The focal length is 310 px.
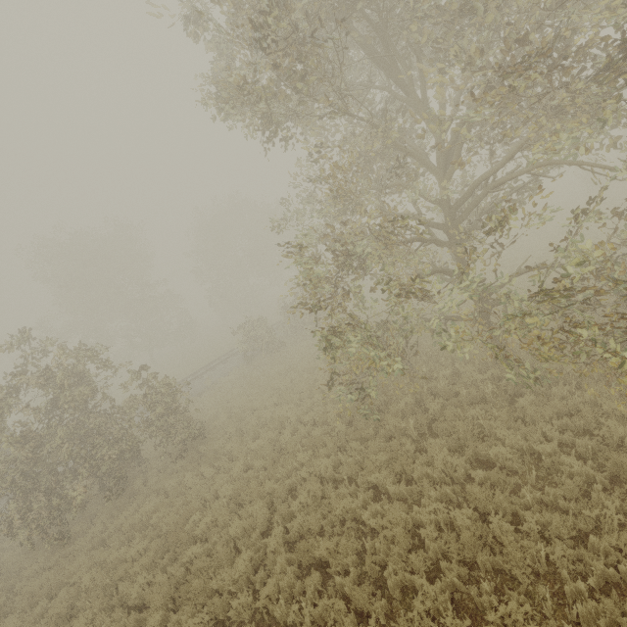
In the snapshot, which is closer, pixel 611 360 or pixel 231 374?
pixel 611 360

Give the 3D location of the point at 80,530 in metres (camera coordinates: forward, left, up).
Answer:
(11.56, 8.58, -8.00)

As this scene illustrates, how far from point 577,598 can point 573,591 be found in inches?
4.9

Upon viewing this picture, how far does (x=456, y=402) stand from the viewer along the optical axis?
9.60 m

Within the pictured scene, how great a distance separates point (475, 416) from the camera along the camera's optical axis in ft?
27.6

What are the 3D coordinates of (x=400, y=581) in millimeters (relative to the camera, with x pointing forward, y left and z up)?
(5887, -1628, -5031)

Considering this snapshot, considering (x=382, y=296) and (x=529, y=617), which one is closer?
(x=529, y=617)

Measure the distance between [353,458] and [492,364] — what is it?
556 cm

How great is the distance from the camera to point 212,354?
3030 cm

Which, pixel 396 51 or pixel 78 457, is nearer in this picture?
pixel 396 51

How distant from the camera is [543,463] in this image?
6566 millimetres

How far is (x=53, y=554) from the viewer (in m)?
11.2

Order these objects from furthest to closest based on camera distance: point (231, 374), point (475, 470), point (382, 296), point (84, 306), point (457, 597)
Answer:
point (84, 306), point (382, 296), point (231, 374), point (475, 470), point (457, 597)

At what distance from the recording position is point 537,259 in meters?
16.8

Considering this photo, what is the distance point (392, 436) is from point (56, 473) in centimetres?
1244

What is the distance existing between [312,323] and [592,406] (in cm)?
1770

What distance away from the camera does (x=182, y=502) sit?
1074 centimetres

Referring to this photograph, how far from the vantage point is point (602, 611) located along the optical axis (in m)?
4.40

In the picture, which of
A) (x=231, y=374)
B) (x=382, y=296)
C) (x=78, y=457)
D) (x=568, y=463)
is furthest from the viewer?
(x=382, y=296)

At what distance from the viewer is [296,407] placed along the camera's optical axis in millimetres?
13570

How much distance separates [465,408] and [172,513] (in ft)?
30.9

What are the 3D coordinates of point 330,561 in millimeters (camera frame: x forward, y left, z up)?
(6715, -367, -5319)

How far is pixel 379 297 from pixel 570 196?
1845 centimetres
